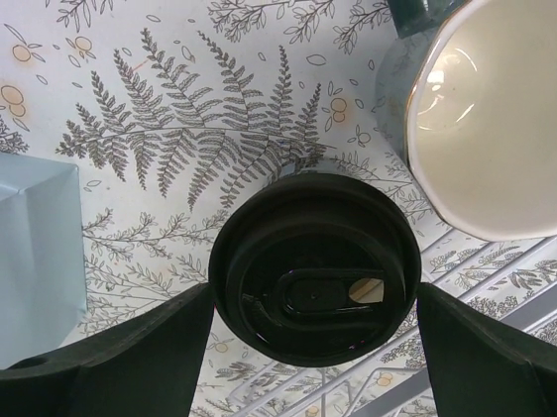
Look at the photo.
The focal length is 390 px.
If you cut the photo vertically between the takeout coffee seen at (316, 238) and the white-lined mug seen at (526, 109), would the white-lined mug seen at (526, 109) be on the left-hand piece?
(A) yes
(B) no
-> B
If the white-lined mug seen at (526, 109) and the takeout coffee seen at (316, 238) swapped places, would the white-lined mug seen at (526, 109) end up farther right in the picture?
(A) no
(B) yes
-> A
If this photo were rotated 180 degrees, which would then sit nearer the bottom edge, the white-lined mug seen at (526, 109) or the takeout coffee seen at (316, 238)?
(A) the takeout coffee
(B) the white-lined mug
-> B
